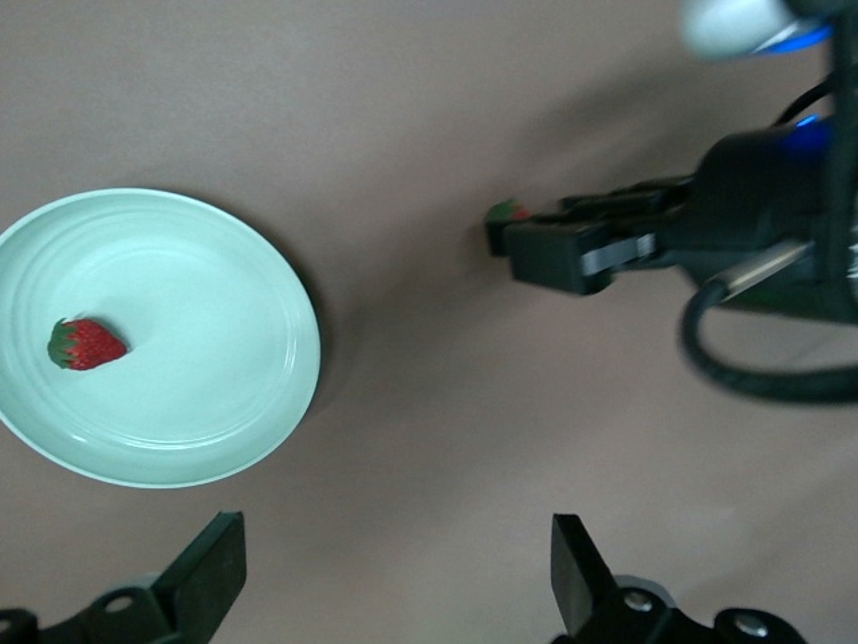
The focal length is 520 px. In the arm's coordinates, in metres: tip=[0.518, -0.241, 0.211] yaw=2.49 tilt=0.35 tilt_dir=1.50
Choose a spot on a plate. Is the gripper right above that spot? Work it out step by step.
Plate: at (203, 389)
Going straight down, the gripper lands at: (356, 307)
Gap right in the picture ≈ -0.108 m
Gap up in the picture ≈ -0.047 m
Picture right, in the arm's axes = (cos(yaw), sin(yaw)) = (cos(2.49), sin(2.49)) = (-0.795, 0.606)
Picture up, in the arm's axes = (-sin(yaw), cos(yaw)) = (-0.606, -0.795)
Move = gap right * picture right + gap up * picture up = -0.108 * (-0.795, 0.606) + (-0.047) * (-0.606, -0.795) = (0.114, -0.028) m
New position = tip + move = (0.518, -0.241) + (0.114, -0.028) = (0.632, -0.269) m
Length of the move = sqrt(0.114^2 + (-0.028)^2) = 0.117 m
Lined up (within 0.02 m)? 0.117 >= 0.02, so no
